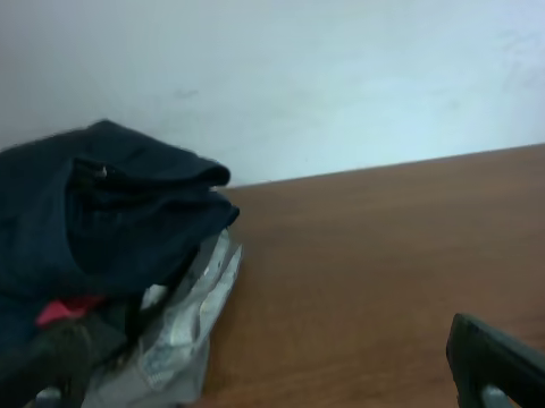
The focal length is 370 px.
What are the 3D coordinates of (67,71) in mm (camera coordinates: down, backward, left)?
(-193, -534, 299)

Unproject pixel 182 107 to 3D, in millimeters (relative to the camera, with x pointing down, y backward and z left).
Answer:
(-152, -578, 142)

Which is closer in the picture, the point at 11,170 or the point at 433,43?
the point at 11,170

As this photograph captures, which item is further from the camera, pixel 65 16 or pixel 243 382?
pixel 65 16

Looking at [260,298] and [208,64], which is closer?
[260,298]

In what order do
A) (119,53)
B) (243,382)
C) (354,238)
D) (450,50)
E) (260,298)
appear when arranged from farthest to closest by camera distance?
(450,50)
(119,53)
(354,238)
(260,298)
(243,382)

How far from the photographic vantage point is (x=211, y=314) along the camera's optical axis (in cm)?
35.6

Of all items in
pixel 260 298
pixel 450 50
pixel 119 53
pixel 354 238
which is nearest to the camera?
pixel 260 298

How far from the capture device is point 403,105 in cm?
62.1

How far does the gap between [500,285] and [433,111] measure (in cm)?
35.2

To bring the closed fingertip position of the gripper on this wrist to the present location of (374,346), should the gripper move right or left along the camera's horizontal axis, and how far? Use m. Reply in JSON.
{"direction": "right", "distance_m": 0.092}

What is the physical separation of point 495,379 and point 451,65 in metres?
0.635

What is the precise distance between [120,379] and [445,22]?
634mm

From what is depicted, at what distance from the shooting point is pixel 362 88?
1.967 feet

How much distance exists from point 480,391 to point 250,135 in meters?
0.559

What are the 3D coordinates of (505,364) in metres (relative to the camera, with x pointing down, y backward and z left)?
(0.032, -0.072, -0.046)

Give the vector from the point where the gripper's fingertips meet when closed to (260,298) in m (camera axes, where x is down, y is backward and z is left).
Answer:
(0.069, -0.304, 0.012)

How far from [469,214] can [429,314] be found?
8.28 inches

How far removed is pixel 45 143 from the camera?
392 mm

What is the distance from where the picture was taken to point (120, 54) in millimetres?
532

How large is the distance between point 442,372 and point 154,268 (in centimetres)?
25.1

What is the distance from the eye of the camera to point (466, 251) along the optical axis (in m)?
0.436

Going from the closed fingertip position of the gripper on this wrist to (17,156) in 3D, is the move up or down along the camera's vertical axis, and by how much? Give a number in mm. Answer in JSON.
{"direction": "up", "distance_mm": 81}

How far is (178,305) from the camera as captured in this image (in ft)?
1.104

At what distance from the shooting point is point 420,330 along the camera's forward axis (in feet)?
1.117

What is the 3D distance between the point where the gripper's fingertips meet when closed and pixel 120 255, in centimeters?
22.5

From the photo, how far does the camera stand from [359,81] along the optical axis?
0.593 metres
